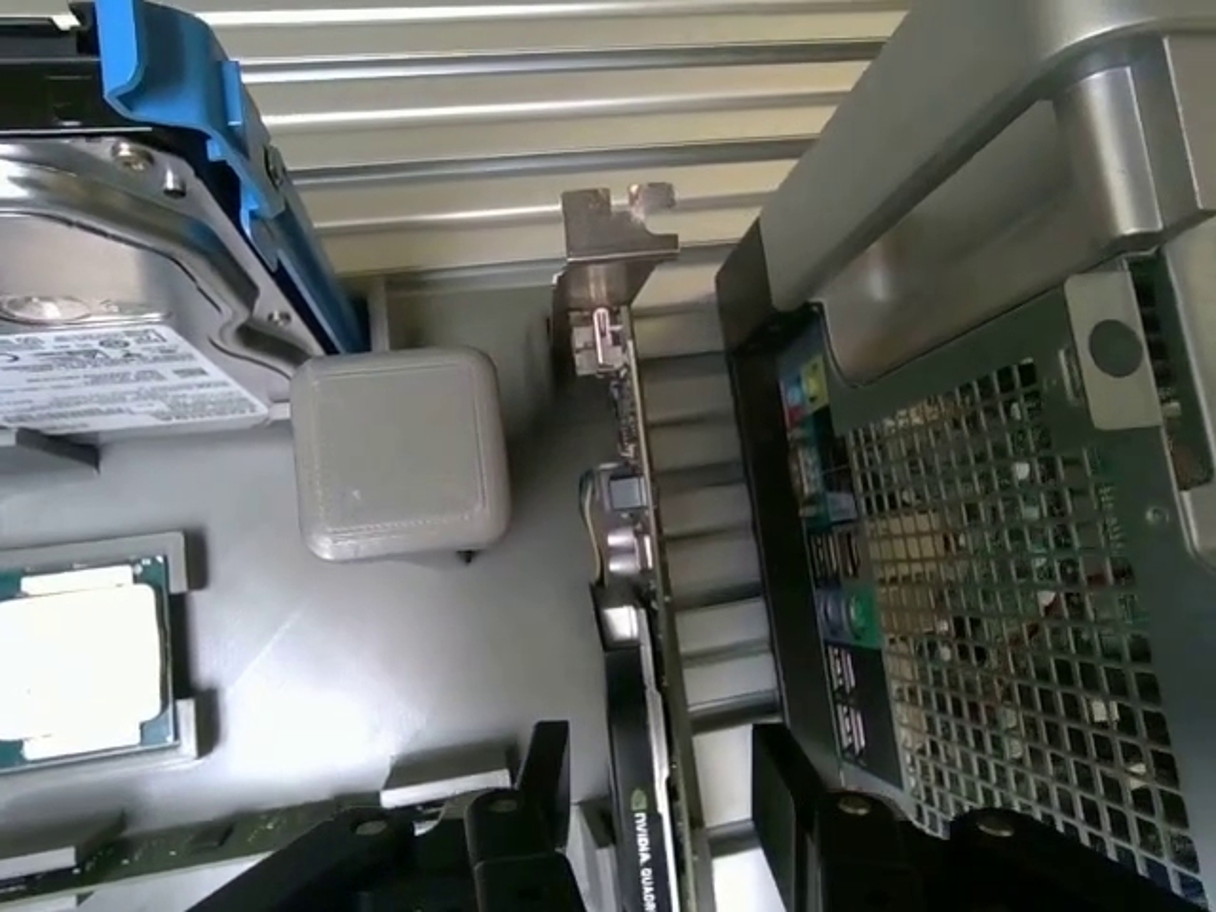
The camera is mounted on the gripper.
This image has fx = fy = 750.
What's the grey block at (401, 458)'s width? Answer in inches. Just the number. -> 1.1
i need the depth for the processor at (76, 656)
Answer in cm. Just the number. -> 20.4
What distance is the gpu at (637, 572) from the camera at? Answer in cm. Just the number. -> 16.6
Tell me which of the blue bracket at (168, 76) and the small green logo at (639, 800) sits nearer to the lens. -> blue bracket
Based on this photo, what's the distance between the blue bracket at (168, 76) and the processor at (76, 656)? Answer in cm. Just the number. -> 17.7
